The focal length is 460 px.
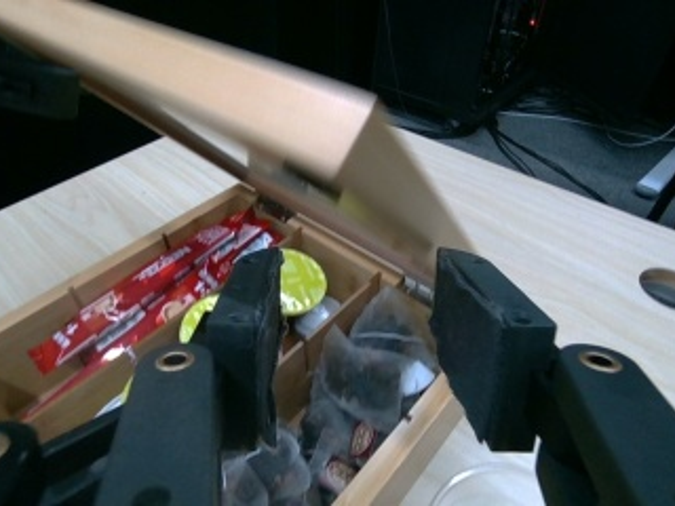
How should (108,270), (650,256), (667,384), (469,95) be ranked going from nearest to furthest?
1. (108,270)
2. (667,384)
3. (650,256)
4. (469,95)

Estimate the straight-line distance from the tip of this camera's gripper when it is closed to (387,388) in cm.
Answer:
14.6

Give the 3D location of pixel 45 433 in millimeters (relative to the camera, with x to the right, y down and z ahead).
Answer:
(-150, 92, 227)

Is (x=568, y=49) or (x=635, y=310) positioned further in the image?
(x=568, y=49)

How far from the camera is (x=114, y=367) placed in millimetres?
245

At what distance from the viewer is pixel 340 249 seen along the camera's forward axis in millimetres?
311

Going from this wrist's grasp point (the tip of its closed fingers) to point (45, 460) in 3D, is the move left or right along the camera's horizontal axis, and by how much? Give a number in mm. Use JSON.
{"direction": "left", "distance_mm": 41}

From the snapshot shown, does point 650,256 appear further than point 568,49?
No

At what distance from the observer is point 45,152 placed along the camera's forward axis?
2.457ft

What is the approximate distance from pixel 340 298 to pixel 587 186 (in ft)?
5.163

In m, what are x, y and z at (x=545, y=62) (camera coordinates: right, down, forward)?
(0.840, -0.774, 1.885)

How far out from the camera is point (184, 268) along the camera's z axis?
11.44 inches

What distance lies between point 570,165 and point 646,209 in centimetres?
30.3

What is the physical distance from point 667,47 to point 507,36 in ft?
1.833

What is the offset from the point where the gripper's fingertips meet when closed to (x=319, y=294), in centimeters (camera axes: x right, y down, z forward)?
(-1.5, 2.0, 17.7)

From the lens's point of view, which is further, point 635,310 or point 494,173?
point 494,173

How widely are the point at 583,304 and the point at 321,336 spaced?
237mm

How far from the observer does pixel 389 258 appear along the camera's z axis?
0.292m

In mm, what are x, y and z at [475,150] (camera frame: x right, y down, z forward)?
(527, -392, 1776)

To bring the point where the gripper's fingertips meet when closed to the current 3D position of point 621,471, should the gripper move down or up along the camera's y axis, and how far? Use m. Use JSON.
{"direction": "down", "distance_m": 0.016}

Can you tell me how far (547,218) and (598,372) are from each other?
1.427 feet

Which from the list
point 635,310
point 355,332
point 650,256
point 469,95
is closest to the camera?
point 355,332

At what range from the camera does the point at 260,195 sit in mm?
355

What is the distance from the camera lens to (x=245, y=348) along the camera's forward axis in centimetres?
7.0

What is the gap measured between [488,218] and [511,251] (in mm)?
50

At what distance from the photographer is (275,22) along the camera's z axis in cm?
139.9

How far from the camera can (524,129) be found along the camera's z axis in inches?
75.26
